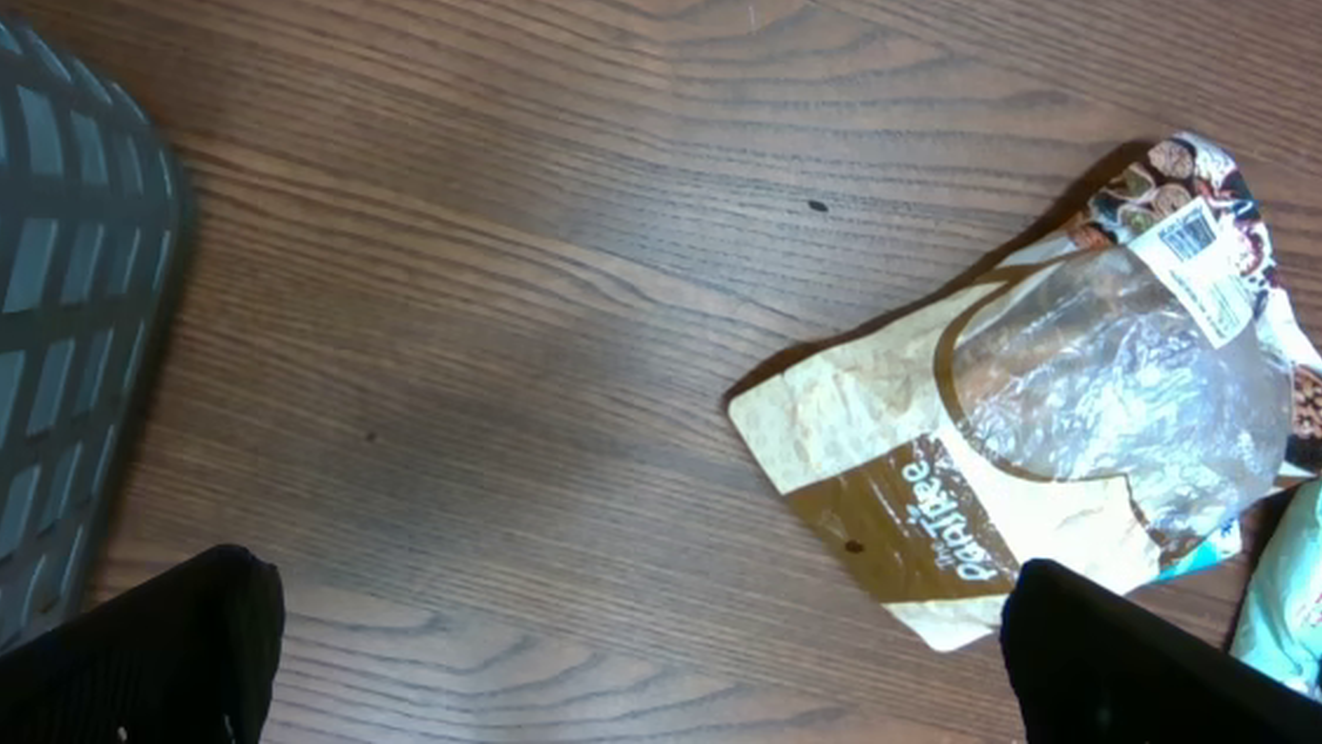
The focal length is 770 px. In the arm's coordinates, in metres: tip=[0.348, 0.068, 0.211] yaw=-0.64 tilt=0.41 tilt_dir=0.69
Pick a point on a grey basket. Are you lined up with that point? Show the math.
Grey basket: pixel (36, 193)
Spot straight below the gripper: (579, 376)
Gap right in the picture ~ -0.135 m
Gap up in the picture ~ 0.059 m
Picture right, in the arm's axes = (cos(yaw), sin(yaw)) = (cos(-0.64), sin(-0.64)) = (0.802, -0.597)
Picture up, in the arm's axes = (-sin(yaw), cos(yaw)) = (0.597, 0.802)
Move = gap right * picture right + gap up * picture up = -0.135 * (0.802, -0.597) + 0.059 * (0.597, 0.802) = (-0.073, 0.128) m
Target = tip + move = (0.348, 0.068) + (-0.073, 0.128) = (0.275, 0.196) m
Distance to move = sqrt((-0.073)**2 + 0.128**2) = 0.147 m
Lined up (within 0.02 m)? 0.147 >= 0.02, so no
